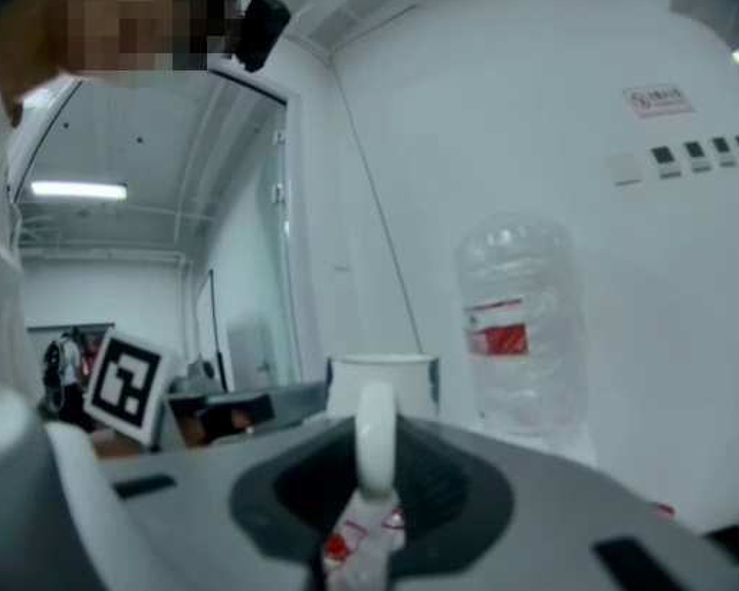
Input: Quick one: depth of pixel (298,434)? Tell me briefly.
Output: The scene depth at pixel (298,434) is 0.078 metres.
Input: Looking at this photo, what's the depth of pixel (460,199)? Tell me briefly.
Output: The distance from the camera to pixel (460,199) is 0.621 metres.
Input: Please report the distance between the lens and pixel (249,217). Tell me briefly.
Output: The image puts pixel (249,217) at a depth of 1.767 metres.
